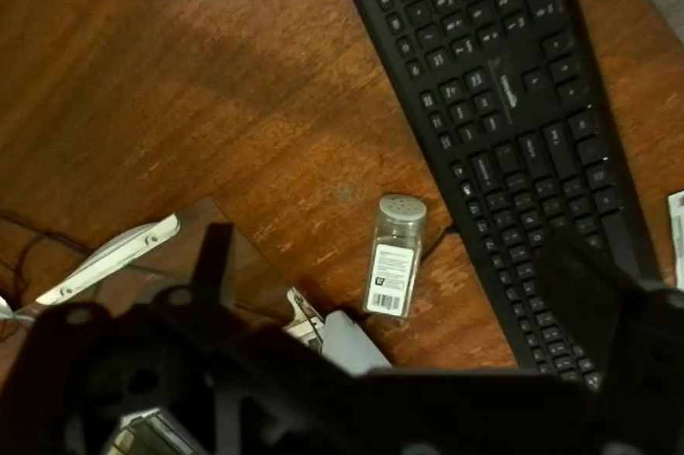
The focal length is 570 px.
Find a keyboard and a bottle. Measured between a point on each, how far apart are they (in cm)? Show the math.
Keyboard: at (470, 13), depth ≈ 39.9 cm
Bottle: at (398, 240), depth ≈ 47.3 cm
Offset across the image ≈ 17.1 cm
Depth offset = 47.3 - 39.9 = 7.4 cm
Distance = √(offset across the image² + depth offset²) = √(17.1² + 7.4²) = 18.6 cm
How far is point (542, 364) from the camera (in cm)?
53.9
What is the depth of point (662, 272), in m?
0.492
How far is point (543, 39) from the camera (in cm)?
40.5
